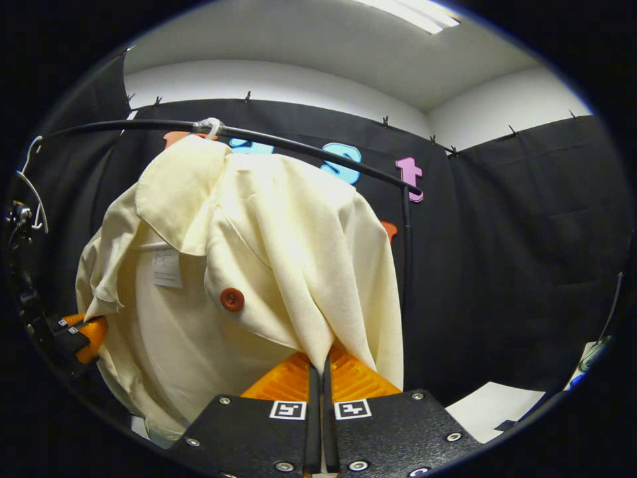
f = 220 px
Q: Determine whether the spot at (389, 198) is located at a distance greater than 49 centimetres from the camera.
A: yes
Q: How far away does the spot at (364, 97) sit from the point where this was shot in centimetres? Round it. Spell it out.
A: one hundred seventy-three centimetres
Q: Report the depth value at the spot at (383, 130). In centimetres, please. Round it. Spell it out.
A: one hundred nine centimetres
Q: Compute the norm of the vector from the red button located at (231, 299) to the spot at (364, 97). In centimetres, please. Round it. Spell it out.
A: two hundred forty-four centimetres
Q: What is the distance between the camera and the red button located at (231, 299) in centimetres? Round it. Spell it out.
A: twelve centimetres
Q: How far away does the spot at (372, 95) sit from the point where this was shot in centimetres? Round it. Spell it out.
A: one hundred seventy-eight centimetres
Q: is the camera less than 80 centimetres away from the spot at (474, 259)
A: no
